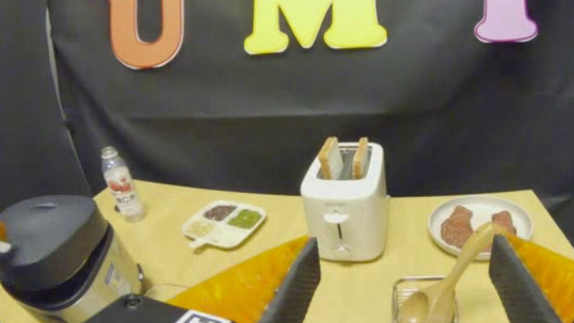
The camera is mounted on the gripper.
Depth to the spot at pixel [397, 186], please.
about 0.868 m

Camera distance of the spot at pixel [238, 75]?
about 0.848 m

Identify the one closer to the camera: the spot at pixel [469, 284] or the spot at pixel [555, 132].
the spot at pixel [469, 284]

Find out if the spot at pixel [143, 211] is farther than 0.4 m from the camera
yes

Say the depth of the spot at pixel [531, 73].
about 0.647 m

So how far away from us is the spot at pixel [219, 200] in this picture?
about 0.813 m

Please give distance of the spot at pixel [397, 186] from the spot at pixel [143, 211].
about 0.655 m

